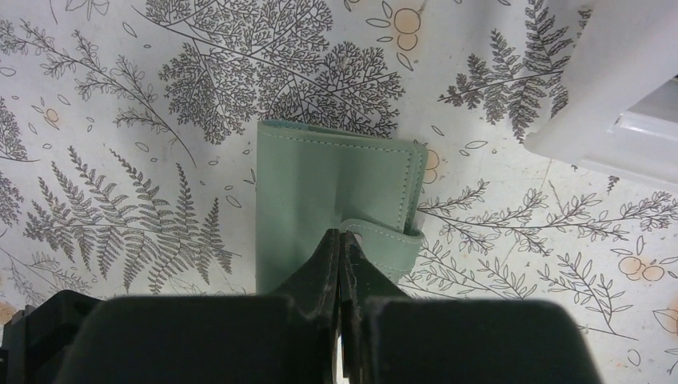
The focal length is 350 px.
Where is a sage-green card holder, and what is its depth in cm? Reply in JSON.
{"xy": [340, 178], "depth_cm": 15.5}
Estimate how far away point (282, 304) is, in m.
0.034
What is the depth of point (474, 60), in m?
0.142
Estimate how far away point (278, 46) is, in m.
0.156
